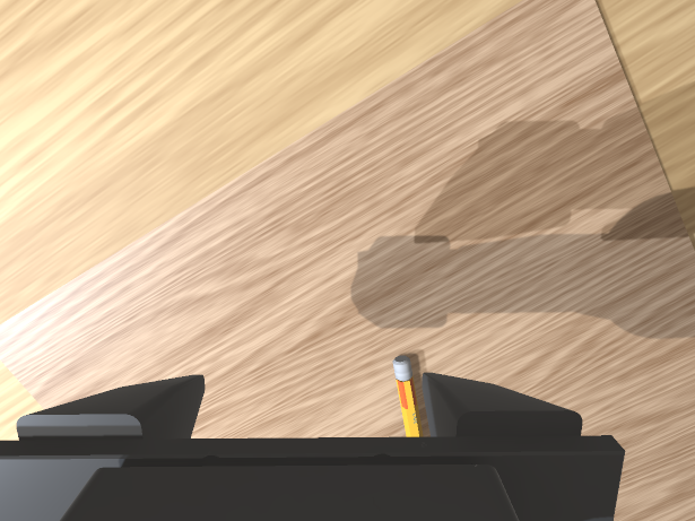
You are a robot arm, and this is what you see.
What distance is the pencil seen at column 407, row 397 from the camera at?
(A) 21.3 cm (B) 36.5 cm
(A) 21.3 cm
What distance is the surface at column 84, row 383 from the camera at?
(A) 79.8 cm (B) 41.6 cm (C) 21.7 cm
(C) 21.7 cm
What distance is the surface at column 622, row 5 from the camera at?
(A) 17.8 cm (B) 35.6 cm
(A) 17.8 cm
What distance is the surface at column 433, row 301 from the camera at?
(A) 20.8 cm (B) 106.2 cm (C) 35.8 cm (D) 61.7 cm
(A) 20.8 cm
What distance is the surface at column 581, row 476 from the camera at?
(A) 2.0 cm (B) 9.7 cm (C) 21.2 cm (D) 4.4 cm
(B) 9.7 cm
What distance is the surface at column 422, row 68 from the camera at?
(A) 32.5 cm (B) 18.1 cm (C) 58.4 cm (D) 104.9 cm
(B) 18.1 cm
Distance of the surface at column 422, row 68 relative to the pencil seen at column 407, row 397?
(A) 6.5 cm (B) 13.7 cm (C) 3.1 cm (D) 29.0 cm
(B) 13.7 cm
